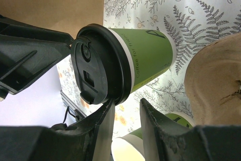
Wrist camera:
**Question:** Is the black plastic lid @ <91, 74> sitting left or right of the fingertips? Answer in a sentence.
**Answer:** To grasp the black plastic lid @ <91, 74>, the jaws have to slide left.

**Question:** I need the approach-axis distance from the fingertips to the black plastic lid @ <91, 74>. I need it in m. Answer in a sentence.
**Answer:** For the fingertips to be even with the black plastic lid @ <91, 74>, the arm must advance 0.017 m.

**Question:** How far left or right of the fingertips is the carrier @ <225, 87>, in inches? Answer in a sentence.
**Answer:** The side offset from the fingertips to the carrier @ <225, 87> works out to 3.6 in to the right.

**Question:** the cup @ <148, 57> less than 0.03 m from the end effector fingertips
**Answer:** no

